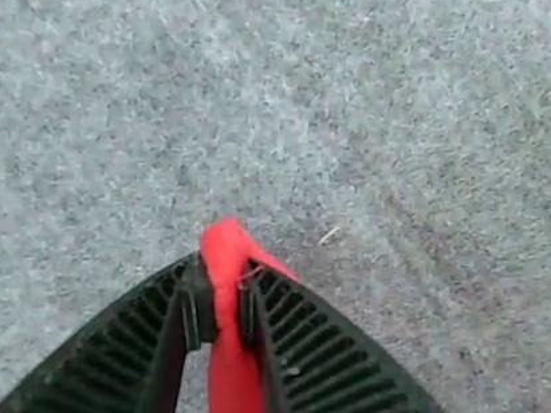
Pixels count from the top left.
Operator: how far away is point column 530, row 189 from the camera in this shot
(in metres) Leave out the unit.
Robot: 0.164
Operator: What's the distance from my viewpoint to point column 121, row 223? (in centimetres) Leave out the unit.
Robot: 14.9
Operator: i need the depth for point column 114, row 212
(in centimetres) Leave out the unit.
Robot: 14.8
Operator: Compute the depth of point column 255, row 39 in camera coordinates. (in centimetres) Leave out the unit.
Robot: 14.9
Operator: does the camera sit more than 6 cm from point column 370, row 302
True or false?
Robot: true
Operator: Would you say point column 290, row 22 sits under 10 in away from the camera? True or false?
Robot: true
